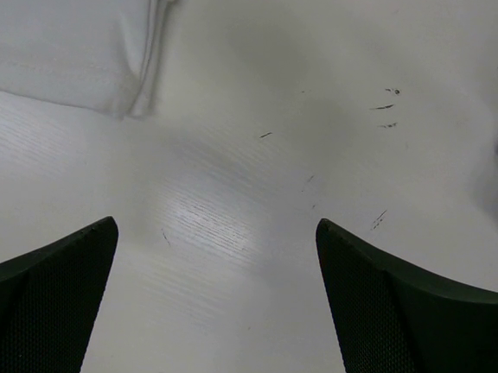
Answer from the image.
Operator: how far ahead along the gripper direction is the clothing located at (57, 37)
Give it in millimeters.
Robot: 86 mm
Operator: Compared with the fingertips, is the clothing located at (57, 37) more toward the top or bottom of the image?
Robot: top
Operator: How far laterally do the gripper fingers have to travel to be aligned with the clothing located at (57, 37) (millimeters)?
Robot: 83 mm left
